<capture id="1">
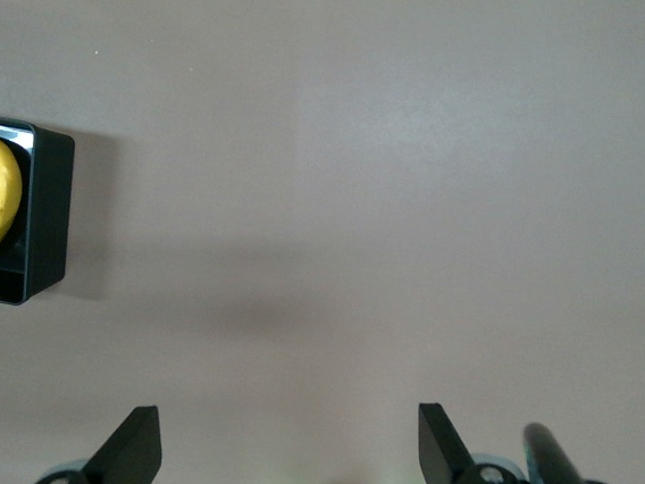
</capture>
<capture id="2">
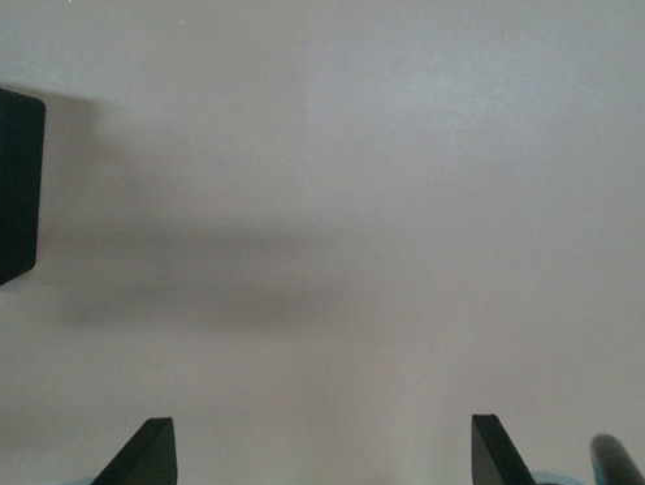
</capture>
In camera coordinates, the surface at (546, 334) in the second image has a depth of 65.7 cm.
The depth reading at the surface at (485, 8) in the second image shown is 59.0 cm.
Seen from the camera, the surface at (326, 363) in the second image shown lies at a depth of 68.5 cm.
